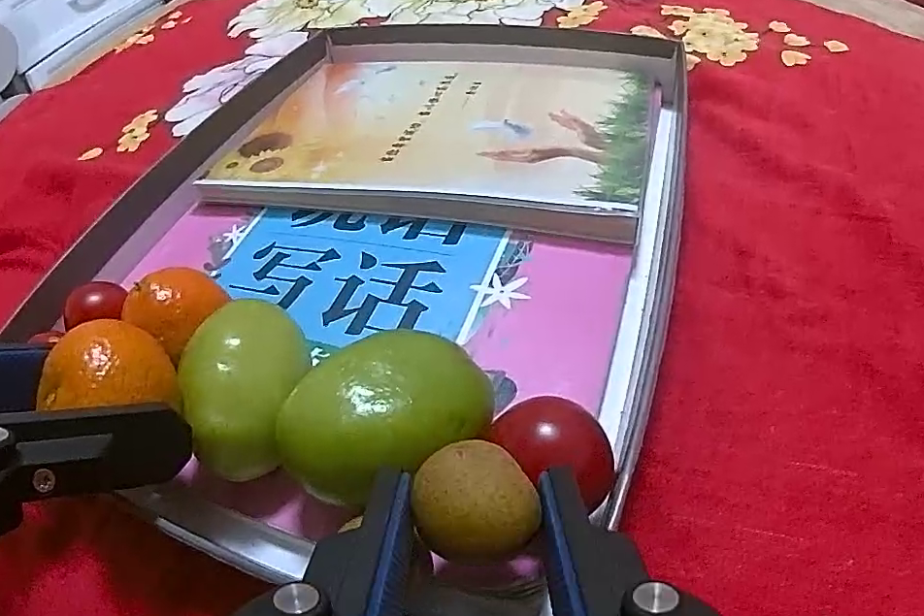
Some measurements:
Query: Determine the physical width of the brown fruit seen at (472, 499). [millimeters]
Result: 24mm
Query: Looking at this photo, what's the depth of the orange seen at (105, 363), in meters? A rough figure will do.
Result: 0.12m
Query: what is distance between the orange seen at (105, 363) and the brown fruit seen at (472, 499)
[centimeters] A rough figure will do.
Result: 9cm
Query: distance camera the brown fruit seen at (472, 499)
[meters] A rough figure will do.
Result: 0.11m
